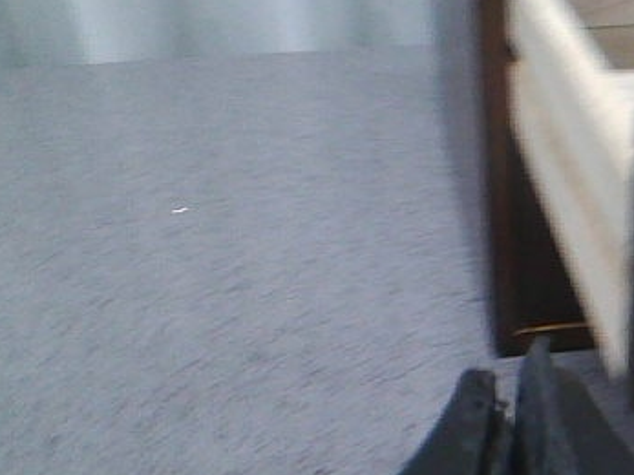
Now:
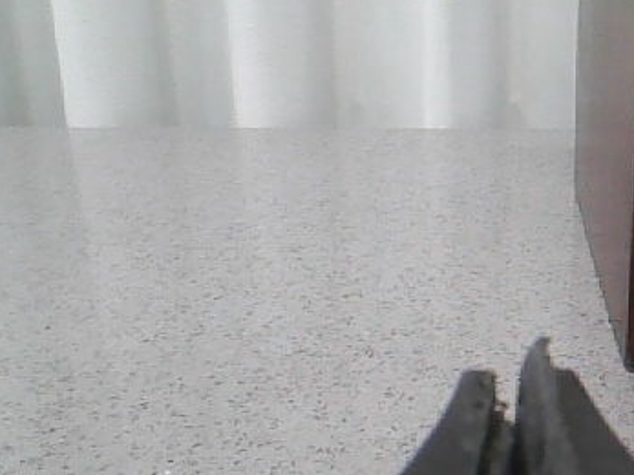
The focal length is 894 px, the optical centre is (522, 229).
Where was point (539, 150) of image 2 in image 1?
[406, 78]
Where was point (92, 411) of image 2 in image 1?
[8, 453]
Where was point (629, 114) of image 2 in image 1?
[478, 139]
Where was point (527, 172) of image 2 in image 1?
[394, 110]
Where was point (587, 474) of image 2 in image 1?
on the gripper
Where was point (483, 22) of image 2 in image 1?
out of view
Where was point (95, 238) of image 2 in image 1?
out of view
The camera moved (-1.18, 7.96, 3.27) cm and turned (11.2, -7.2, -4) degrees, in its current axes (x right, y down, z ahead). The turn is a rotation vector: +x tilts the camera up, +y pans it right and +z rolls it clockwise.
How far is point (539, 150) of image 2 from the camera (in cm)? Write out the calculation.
Same point in image 1: (406, 78)
Lens distortion: small
With the camera's turn undone = (406, 78) rotated by (-11.2, 7.2, 4) degrees = (525, 251)
Disparity in y = 251 - 150 = 101 px
Pixels from centre = 251 - 229 = 22 px
Depth = (focal length * move down - pixels from centre * move ahead) / disparity = (894 * 7.96 - 22 * 3.27) / 101 = (7116.24 - 71.94) / 101 = 7044.3 / 101 = 69.7 cm
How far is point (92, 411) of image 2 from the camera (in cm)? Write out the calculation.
Same point in image 1: (8, 453)
Lens distortion: small
With the camera's turn undone = (8, 453) rotated by (-11.2, 7.2, 4) degrees = (101, 595)
Disparity in y = 595 - 411 = 184 px
Pixels from centre = 595 - 229 = 366 px
Depth = (focal length * move down - pixels from centre * move ahead) / disparity = (894 * 7.96 - 366 * 3.27) / 184 = (7116.24 - 1196.82) / 184 = 5919.42 / 184 = 32.2 cm
